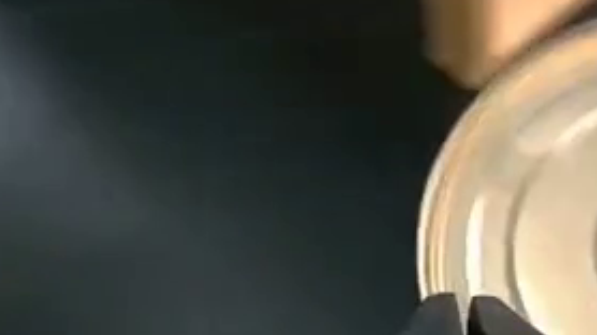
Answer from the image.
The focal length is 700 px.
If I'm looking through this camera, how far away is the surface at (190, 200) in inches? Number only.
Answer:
9.1
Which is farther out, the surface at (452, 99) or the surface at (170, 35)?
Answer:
surface at (170, 35)
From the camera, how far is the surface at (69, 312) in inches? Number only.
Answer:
8.7
